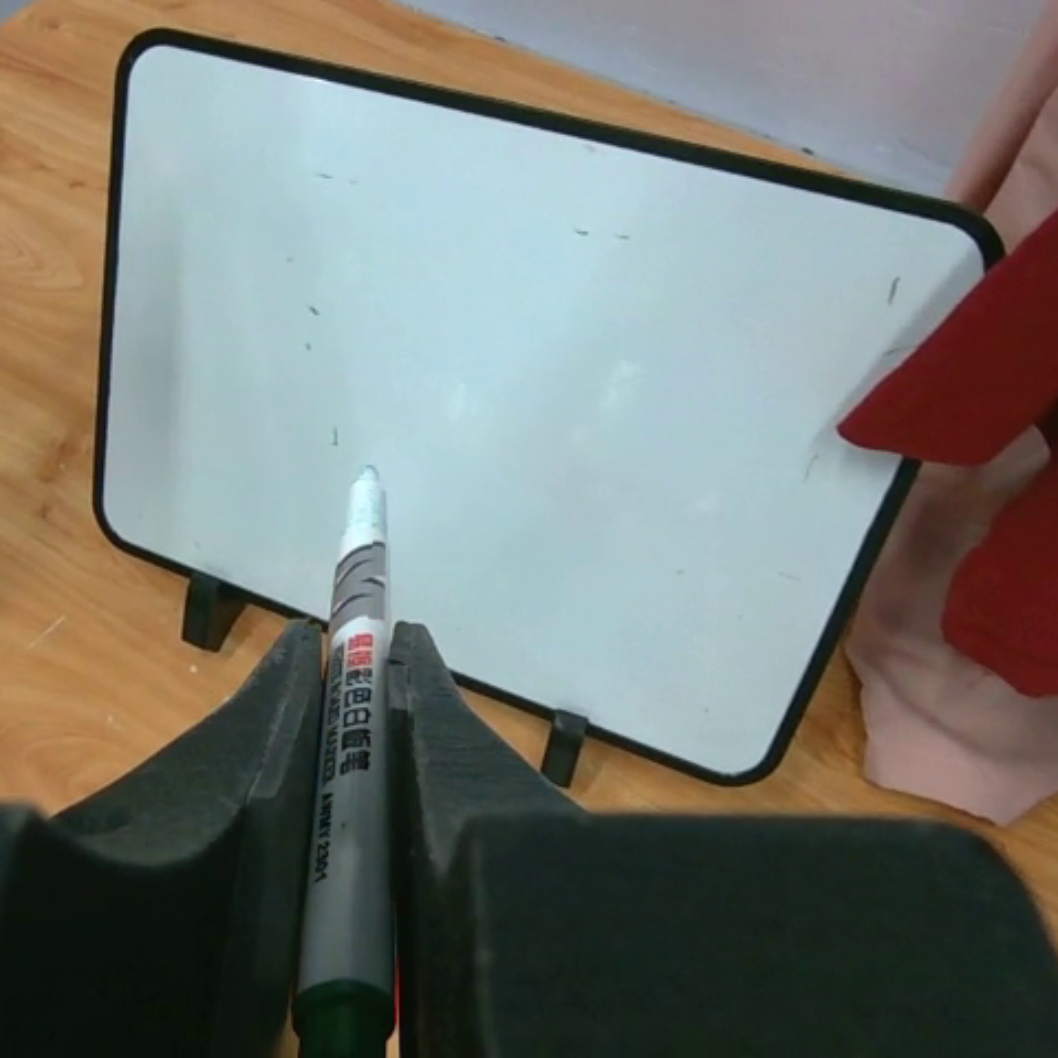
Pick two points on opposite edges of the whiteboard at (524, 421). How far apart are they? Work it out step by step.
Physical size ≈ 29.5 cm
Edge pixels: (106, 327), (895, 506)
Size in the image = √((895 − 106)² + (506 − 327)²) = 809 px
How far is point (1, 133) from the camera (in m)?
0.61
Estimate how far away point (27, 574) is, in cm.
44.0
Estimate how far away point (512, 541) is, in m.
0.35
